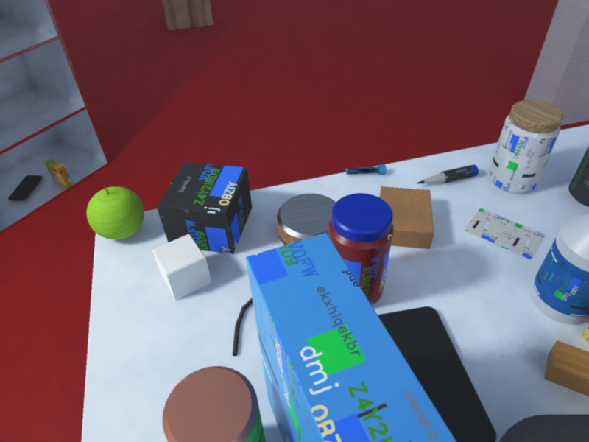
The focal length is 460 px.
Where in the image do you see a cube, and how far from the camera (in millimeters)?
(182, 266), 507 millimeters

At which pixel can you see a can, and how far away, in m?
(304, 217), 0.575 m

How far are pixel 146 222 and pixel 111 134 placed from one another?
1.55 m

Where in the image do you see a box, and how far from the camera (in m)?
(207, 205), 0.543 m

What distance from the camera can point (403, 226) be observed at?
22.25 inches

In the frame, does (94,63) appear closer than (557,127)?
No

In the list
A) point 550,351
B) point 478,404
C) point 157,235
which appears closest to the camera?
point 478,404

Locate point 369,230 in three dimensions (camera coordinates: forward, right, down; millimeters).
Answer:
(431, 71, 9)

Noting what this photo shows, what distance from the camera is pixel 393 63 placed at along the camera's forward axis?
2418 millimetres

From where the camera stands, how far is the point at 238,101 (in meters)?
2.18

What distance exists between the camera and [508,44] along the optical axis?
2543 mm

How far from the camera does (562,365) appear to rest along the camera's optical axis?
43.1 centimetres

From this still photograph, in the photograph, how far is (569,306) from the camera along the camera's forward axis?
47.4cm

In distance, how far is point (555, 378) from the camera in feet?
1.44

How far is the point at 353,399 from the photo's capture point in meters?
0.23

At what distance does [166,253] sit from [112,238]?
10.8 cm

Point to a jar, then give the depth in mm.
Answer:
(364, 239), 436 mm

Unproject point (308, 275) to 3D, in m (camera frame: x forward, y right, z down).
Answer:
(0.286, 0.009, 0.034)

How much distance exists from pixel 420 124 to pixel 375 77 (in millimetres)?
470

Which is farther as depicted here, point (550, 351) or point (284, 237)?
point (284, 237)

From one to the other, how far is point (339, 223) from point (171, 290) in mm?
220
